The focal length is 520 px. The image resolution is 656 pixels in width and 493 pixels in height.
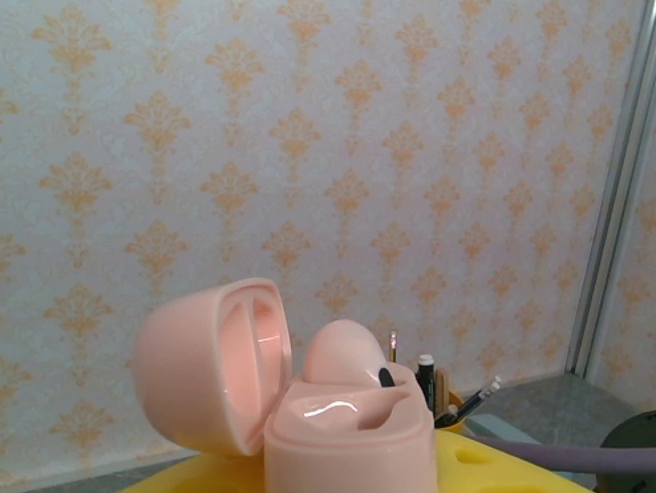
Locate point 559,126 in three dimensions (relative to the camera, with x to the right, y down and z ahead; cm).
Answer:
(34.0, -17.5, 75.4)

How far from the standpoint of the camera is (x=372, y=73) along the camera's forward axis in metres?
0.600

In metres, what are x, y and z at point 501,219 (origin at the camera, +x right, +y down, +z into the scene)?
(0.251, -0.038, 0.746)

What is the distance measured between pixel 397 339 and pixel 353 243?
0.526ft

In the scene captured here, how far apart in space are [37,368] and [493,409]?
56.4 cm

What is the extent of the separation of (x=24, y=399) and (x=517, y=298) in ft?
2.170

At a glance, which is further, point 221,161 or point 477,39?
point 477,39

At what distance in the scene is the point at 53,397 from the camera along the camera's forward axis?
0.524 metres

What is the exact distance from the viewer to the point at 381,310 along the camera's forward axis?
68.7cm

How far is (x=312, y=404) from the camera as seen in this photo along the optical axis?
0.214ft

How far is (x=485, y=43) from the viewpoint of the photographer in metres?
0.660

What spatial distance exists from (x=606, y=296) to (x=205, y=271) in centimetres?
66.1

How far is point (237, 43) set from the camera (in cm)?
52.6

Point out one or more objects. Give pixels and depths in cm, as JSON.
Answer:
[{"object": "round pink charging case", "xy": [352, 477], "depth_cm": 5.1}]

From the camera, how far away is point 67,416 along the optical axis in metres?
0.534

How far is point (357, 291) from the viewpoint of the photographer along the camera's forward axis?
66.2 centimetres

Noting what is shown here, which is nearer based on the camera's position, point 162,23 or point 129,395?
point 162,23

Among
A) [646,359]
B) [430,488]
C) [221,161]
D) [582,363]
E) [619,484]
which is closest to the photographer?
[430,488]
